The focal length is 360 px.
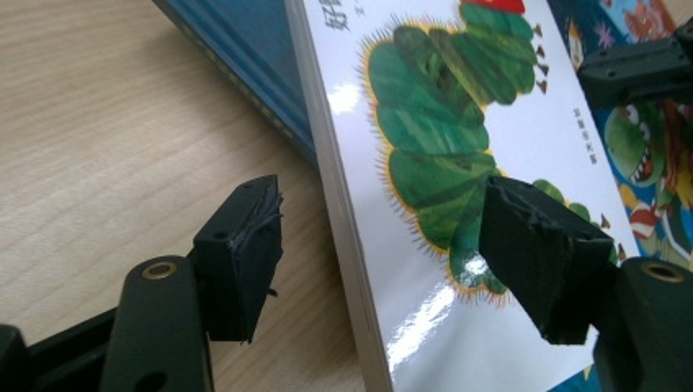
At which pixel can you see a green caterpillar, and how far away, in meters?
(458,123), 0.121 meters

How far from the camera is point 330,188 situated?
9.1 cm

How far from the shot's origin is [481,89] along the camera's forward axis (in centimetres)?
13.1

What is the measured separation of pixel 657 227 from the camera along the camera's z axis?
0.19 meters

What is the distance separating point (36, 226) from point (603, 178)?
0.680 feet

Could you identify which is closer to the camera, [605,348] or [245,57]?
[605,348]

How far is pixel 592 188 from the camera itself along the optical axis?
146 mm

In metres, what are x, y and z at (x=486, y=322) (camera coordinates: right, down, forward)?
(0.036, 0.033, 0.091)

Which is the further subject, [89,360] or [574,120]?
[574,120]

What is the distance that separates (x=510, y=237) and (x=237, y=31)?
10.0 centimetres

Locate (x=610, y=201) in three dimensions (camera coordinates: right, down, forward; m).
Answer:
(0.112, 0.002, 0.149)

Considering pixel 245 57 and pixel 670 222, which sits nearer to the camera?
pixel 245 57

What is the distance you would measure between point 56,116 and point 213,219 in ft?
0.26

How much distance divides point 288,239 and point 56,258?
70mm

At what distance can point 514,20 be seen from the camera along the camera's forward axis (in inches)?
5.97

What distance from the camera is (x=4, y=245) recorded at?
98 millimetres

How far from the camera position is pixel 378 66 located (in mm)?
112

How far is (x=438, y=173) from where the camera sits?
0.11 metres
